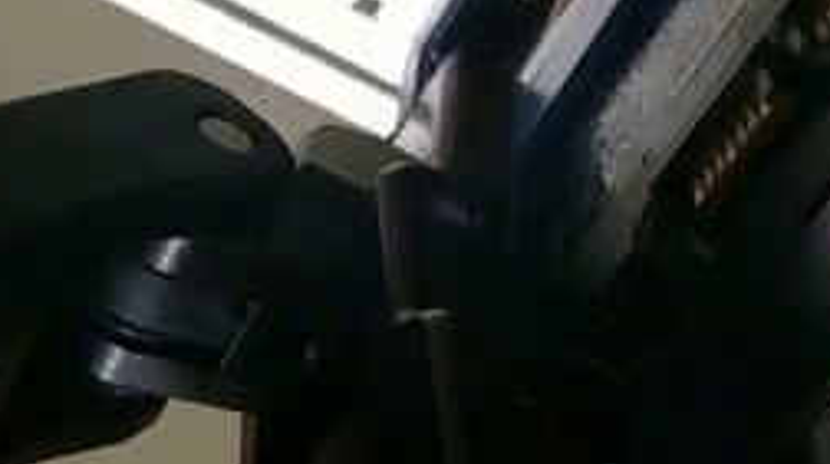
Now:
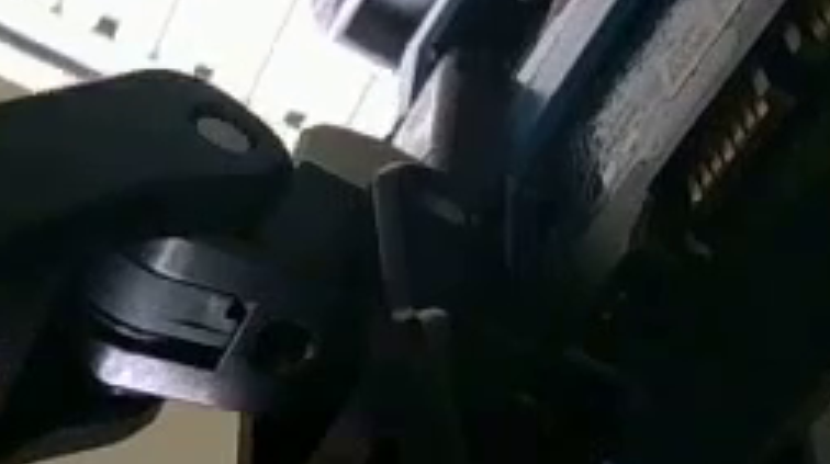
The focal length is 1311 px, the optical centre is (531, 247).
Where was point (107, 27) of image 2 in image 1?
out of view
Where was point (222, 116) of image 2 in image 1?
on the gripper
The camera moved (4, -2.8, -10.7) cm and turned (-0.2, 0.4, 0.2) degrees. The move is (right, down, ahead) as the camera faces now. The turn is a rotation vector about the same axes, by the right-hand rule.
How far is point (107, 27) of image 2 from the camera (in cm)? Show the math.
Match in image 1: out of view, so can't triangulate
Estimated depth ≈ 51.3 cm
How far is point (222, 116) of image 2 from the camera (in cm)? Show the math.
Match in image 1: it moves with the camera, so can't triangulate
Estimated depth ≈ 11.4 cm
